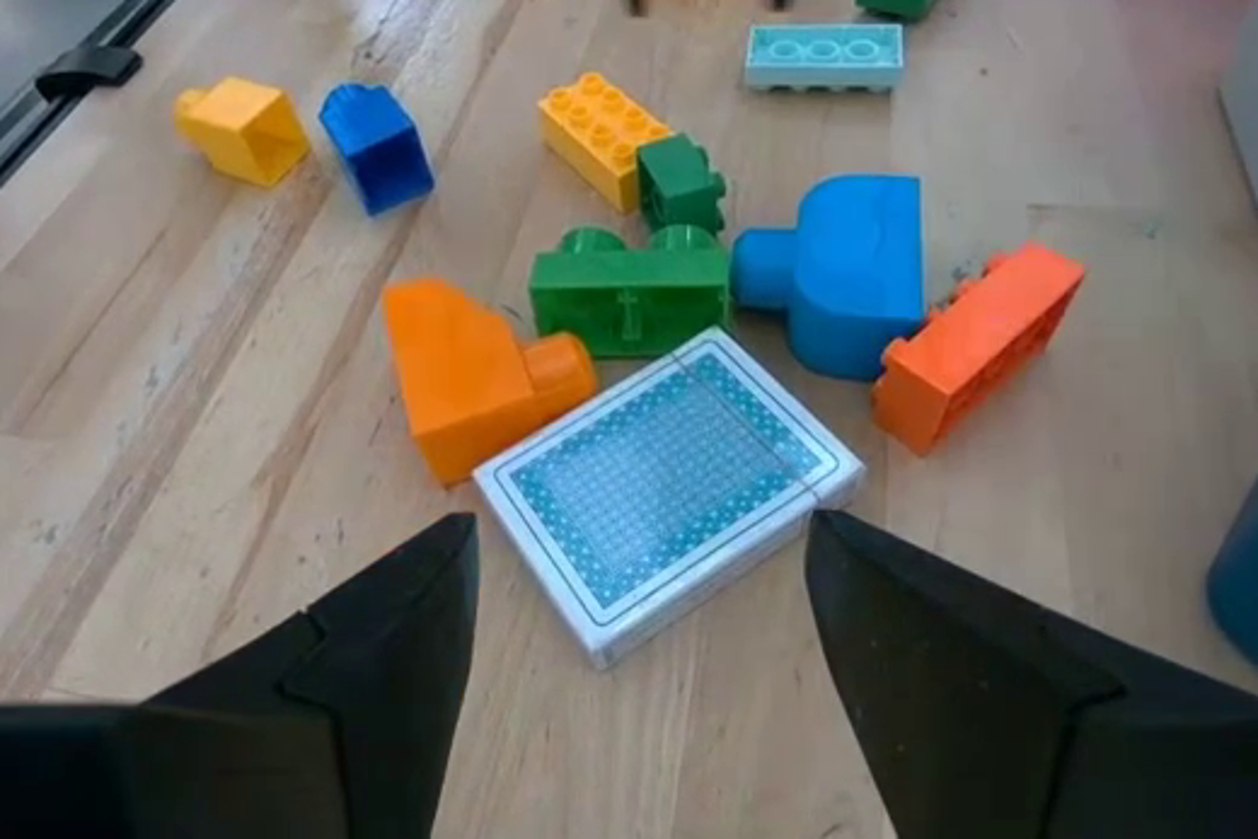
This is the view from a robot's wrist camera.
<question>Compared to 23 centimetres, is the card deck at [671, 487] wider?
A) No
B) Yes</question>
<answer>A) No</answer>
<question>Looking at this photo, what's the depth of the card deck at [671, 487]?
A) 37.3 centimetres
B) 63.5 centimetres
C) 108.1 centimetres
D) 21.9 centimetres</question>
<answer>D) 21.9 centimetres</answer>
